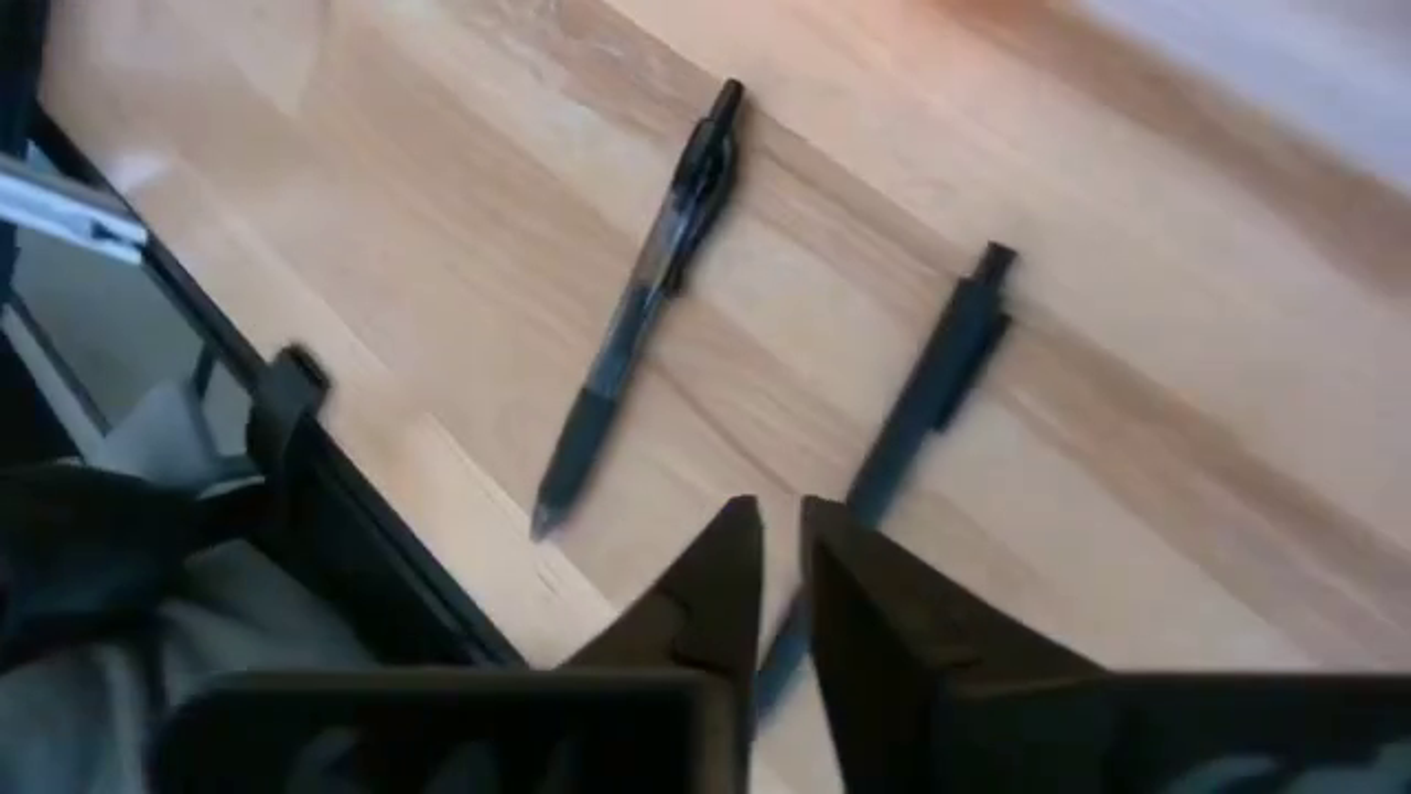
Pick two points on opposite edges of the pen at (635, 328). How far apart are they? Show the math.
Real size ≈ 13.7 cm
Endpoints: (541, 536), (742, 92)
Apparent size = √((742 − 541)² + (536 − 92)²) = 487 px
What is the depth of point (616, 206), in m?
0.192
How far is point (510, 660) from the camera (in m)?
0.236
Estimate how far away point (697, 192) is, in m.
0.175
